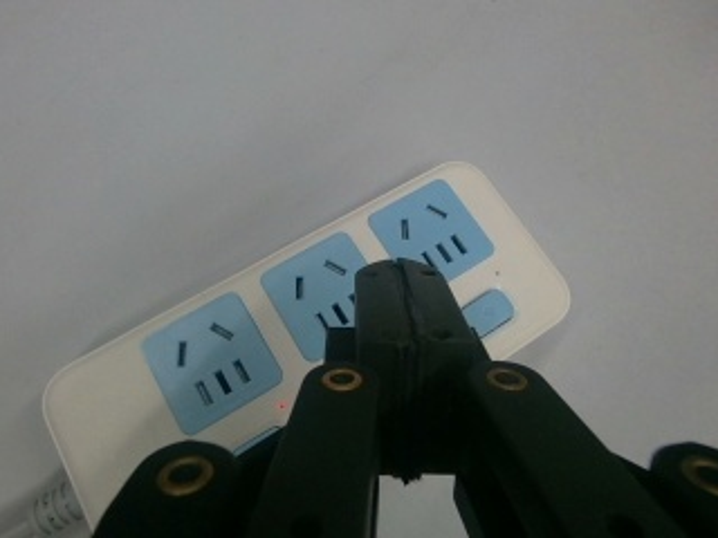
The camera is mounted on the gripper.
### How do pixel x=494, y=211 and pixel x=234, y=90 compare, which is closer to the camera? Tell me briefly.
Pixel x=494, y=211 is in front.

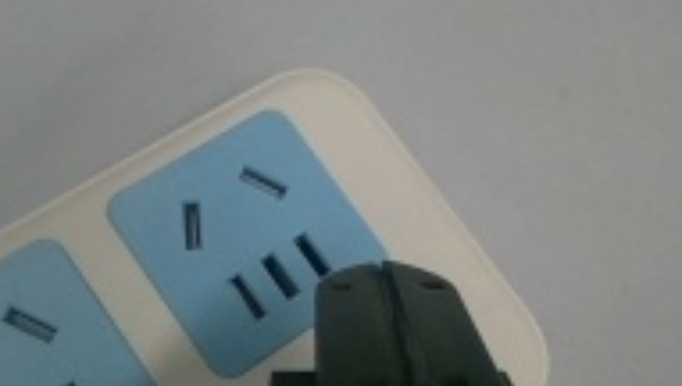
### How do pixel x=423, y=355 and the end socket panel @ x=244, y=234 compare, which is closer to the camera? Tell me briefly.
Pixel x=423, y=355 is in front.

